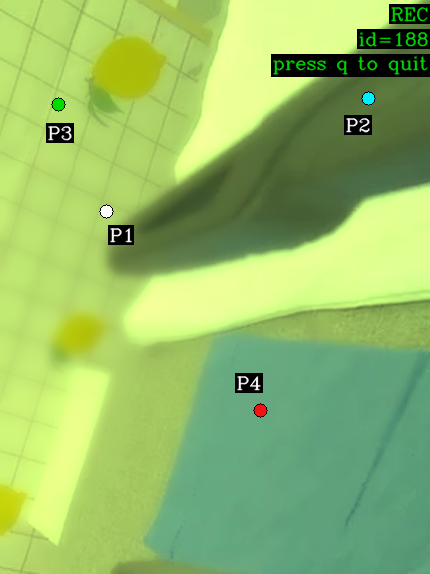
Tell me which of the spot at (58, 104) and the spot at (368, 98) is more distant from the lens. Looks like the spot at (58, 104).
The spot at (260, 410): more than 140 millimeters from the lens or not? yep
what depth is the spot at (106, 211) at 955 millimeters from the camera.
